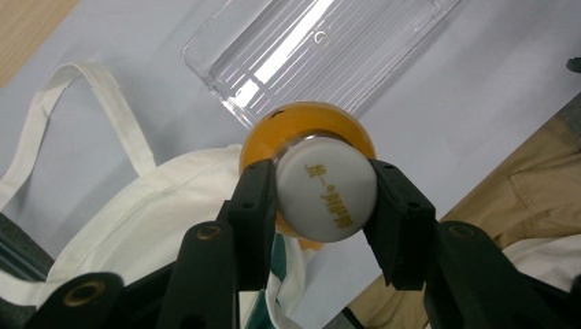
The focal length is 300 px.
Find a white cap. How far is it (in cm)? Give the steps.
Position in the image: (325, 174)
Opposite edges: (326, 137), (326, 241)
Apparent size = 241 - 137 = 104 px
True size: about 3.2 cm
Depth = focal length * true size / apparent size = 300 * 3.2 / 104 = 9.2 cm
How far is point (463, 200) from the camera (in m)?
0.432
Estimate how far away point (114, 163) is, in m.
0.370
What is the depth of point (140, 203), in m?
0.346
